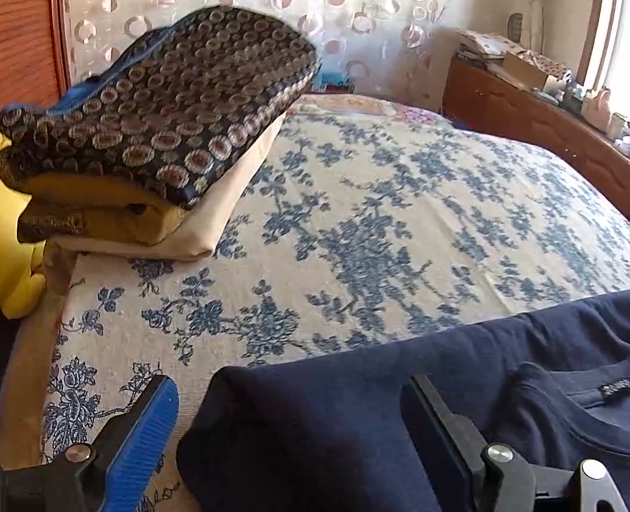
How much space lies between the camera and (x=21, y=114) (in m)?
0.163

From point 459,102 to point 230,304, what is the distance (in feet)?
7.516

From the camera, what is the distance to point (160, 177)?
6.40 inches

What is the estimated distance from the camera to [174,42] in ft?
0.977

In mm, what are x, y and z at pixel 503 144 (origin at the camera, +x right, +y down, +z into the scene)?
(294, -179, 482)

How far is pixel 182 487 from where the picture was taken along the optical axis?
0.112 metres

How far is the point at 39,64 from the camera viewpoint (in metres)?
0.687

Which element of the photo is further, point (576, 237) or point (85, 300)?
point (576, 237)

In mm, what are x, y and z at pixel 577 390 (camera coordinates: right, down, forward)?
(149, 69, 149)

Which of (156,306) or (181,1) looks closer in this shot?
(156,306)

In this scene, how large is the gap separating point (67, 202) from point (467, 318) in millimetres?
255

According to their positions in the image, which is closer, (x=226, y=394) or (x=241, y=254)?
(x=226, y=394)

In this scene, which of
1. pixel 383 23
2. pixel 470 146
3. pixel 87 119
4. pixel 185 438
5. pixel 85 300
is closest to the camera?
pixel 185 438

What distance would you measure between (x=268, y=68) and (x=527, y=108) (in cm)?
175.5

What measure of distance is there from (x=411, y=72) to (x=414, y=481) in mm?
2325

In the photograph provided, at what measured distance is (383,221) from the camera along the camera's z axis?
0.264 meters

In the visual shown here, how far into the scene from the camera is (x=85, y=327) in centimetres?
15.9

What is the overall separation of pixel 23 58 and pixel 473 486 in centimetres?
112.3

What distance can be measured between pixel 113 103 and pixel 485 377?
1.024 ft

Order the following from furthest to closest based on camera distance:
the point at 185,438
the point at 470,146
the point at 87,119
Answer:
the point at 470,146, the point at 87,119, the point at 185,438

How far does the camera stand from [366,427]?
0.118m

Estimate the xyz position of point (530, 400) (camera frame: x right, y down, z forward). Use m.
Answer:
(0.099, 0.062, 0.131)

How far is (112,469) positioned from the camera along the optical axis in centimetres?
6.0
